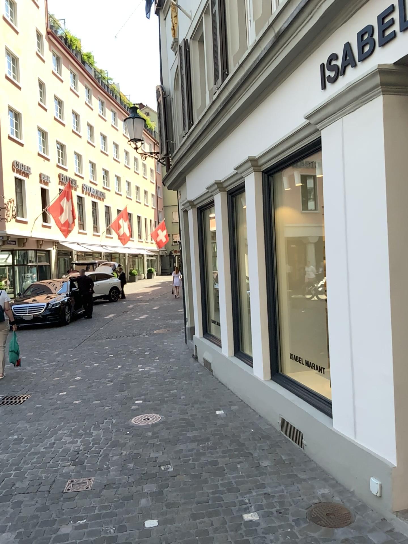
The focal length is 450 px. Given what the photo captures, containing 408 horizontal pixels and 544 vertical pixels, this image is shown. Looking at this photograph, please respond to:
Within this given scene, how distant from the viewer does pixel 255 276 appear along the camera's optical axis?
4.88 metres

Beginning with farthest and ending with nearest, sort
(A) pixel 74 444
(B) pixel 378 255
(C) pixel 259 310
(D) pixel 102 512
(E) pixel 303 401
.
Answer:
1. (C) pixel 259 310
2. (A) pixel 74 444
3. (E) pixel 303 401
4. (D) pixel 102 512
5. (B) pixel 378 255

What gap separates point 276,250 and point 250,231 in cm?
34

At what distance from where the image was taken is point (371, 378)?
2.85m

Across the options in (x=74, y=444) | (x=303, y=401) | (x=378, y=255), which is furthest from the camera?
(x=74, y=444)

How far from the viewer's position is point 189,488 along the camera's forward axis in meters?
3.30

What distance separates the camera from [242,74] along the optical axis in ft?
14.4

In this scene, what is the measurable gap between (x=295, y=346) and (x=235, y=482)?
1.86 meters

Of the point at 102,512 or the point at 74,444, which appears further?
the point at 74,444

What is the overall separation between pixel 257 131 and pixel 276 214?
87 cm

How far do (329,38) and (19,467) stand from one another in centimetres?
418

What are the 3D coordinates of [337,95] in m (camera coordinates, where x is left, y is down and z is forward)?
(-0.87, -1.14, 2.97)

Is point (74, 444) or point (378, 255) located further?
point (74, 444)

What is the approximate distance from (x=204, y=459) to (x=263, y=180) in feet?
9.04

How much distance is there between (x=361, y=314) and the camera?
9.76ft

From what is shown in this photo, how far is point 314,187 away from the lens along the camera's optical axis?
4742 mm

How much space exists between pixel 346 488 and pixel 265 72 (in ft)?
10.7

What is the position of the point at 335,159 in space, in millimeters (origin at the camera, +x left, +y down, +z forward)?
(-888, -753, 3084)

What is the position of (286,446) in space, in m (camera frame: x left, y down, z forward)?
(-0.71, 1.52, 3.94)

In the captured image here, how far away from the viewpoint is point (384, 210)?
2.66 m

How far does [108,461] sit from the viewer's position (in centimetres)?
388

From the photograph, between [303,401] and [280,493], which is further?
[303,401]

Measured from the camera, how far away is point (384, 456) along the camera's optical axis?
2.73m
